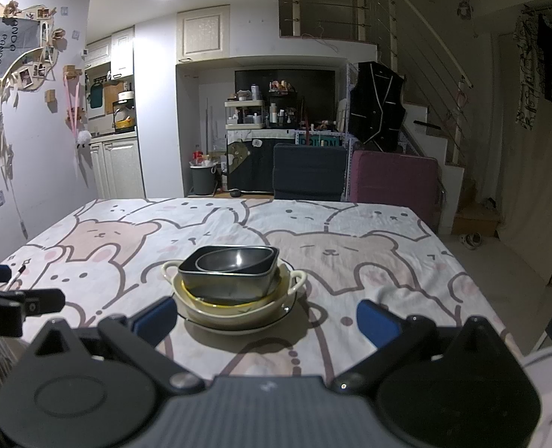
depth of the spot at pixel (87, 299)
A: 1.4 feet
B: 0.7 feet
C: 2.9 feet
A

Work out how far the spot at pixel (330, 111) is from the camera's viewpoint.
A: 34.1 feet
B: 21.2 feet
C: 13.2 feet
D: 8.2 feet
D

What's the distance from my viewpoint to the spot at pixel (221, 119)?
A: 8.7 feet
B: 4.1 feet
A

